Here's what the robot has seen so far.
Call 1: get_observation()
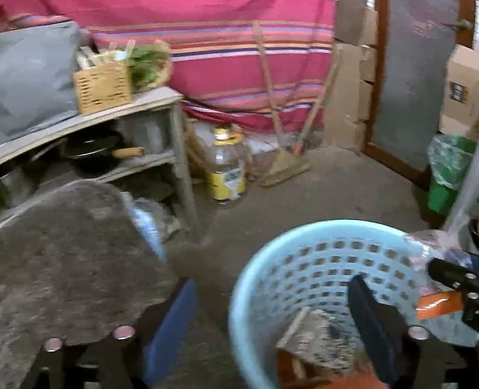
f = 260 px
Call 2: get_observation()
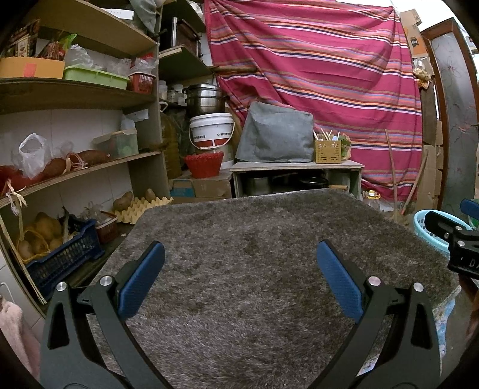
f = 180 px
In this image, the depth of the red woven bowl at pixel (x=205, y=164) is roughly 97.9 cm.
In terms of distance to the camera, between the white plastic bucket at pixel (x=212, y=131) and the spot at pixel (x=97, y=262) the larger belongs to the white plastic bucket at pixel (x=212, y=131).
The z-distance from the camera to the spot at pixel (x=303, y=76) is 113.0 cm.
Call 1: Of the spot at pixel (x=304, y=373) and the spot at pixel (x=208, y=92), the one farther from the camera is the spot at pixel (x=208, y=92).
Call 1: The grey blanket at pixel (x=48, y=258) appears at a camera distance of 27.1 cm.
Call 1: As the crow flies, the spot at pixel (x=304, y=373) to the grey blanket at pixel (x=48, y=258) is 37.4 cm.
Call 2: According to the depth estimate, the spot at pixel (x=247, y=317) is 20.5 cm from the camera.
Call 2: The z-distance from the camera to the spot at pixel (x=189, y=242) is 41.2 cm.
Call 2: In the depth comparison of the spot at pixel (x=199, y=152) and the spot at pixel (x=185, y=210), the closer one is the spot at pixel (x=185, y=210).
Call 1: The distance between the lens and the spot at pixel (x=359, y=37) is 125.4 cm.
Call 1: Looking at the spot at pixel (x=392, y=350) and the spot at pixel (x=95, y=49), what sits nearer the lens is the spot at pixel (x=392, y=350).
